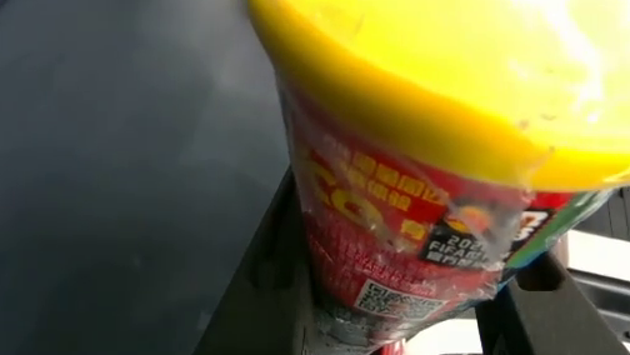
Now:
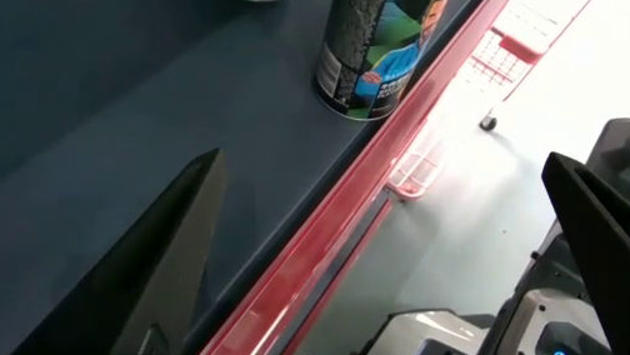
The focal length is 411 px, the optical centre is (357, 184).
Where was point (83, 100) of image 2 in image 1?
out of view
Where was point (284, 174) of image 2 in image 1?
out of view
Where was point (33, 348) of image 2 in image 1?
on the gripper
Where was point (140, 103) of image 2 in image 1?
out of view
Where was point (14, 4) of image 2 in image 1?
out of view
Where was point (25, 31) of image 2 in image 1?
out of view
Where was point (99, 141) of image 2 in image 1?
out of view
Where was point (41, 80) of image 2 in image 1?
out of view
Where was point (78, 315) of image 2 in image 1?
on the gripper
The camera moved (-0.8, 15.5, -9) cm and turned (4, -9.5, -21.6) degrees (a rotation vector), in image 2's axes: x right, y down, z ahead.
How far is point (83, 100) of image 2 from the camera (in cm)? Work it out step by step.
Match in image 1: out of view, so can't triangulate
Depth by eye: about 25.5 cm
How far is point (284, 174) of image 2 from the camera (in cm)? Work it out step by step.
Match in image 1: out of view, so can't triangulate
Depth by eye: about 26.4 cm
